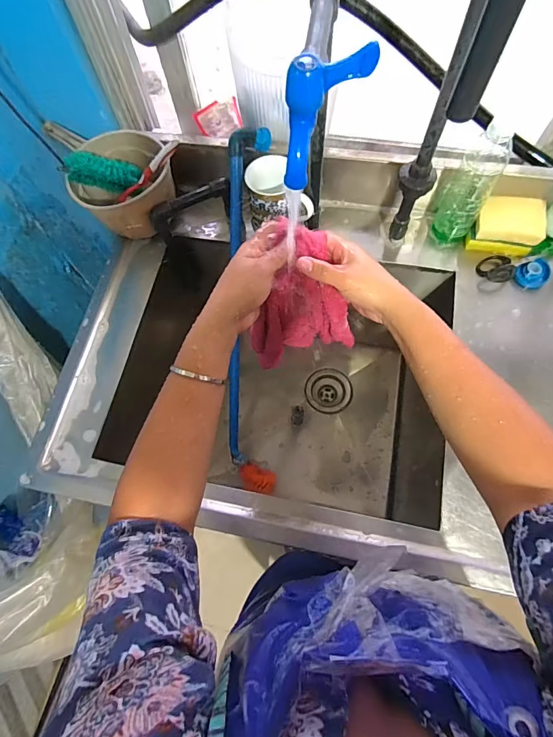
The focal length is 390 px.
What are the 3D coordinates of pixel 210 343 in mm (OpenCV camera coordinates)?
(-63, -25, 372)

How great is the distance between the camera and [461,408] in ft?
1.178

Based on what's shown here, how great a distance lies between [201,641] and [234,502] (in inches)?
12.09

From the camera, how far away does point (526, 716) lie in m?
0.218

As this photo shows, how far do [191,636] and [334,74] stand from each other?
41.7 cm

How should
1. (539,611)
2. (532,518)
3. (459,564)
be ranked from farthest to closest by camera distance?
(459,564) → (532,518) → (539,611)

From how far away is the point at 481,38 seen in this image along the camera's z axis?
0.764 ft

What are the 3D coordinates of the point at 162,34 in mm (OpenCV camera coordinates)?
(-189, -556, 640)

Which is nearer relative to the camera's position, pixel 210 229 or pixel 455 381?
pixel 455 381

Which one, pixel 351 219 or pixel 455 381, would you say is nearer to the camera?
pixel 455 381

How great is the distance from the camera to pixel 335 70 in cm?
28.3

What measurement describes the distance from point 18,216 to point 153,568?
71.7 centimetres

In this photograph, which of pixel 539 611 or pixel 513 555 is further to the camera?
pixel 513 555

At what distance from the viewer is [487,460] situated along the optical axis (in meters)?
0.344

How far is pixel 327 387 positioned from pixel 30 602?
74.5 cm

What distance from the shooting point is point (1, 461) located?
2.605 feet

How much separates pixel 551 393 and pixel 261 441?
23.63 inches

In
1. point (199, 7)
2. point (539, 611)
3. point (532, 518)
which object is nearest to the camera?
point (539, 611)

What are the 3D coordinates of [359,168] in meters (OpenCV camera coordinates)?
(0.153, -0.371, 0.714)

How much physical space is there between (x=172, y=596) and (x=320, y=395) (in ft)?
2.543

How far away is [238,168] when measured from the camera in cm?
63.3

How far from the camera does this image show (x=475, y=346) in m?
0.620

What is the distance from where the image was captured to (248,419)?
39.66 inches
